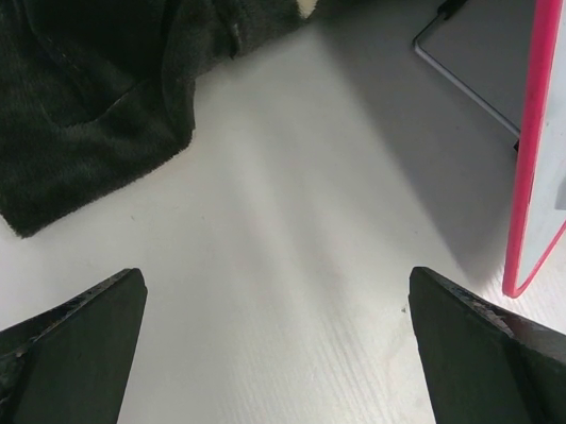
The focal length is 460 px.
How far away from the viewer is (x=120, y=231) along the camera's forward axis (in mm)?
231

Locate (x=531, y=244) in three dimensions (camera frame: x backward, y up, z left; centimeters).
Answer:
(-22.6, -1.6, -12.3)

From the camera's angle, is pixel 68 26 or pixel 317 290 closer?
pixel 68 26

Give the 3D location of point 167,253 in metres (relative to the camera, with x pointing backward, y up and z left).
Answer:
(-0.234, -0.021, 0.059)

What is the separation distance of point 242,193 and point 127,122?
7.0 cm

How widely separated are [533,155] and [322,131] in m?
0.130

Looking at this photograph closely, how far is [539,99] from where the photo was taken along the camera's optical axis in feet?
0.489

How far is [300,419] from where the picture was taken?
0.228 meters

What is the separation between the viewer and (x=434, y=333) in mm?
125

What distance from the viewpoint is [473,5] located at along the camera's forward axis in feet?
1.091

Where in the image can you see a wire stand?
[473,71]

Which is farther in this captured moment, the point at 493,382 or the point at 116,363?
the point at 116,363

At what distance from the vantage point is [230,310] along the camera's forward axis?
23.4cm

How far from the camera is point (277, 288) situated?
0.243 metres

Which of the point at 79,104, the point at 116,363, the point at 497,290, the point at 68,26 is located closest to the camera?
the point at 116,363

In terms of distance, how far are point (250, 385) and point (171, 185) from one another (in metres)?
0.111

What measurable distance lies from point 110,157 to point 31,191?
39mm

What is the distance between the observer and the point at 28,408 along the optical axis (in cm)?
7.9
